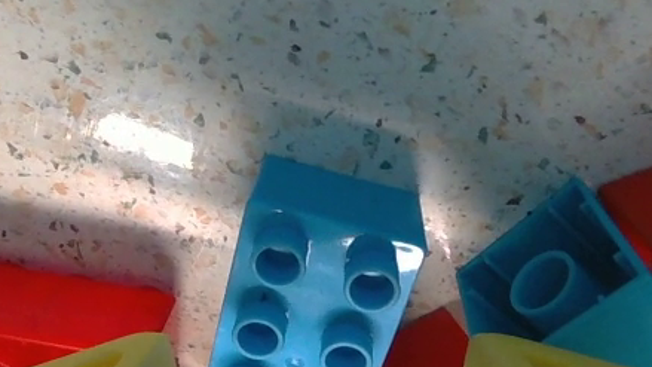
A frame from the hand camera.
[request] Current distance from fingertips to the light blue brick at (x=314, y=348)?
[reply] about 14 millimetres
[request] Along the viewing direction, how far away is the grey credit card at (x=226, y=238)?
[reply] no grey credit card in this image
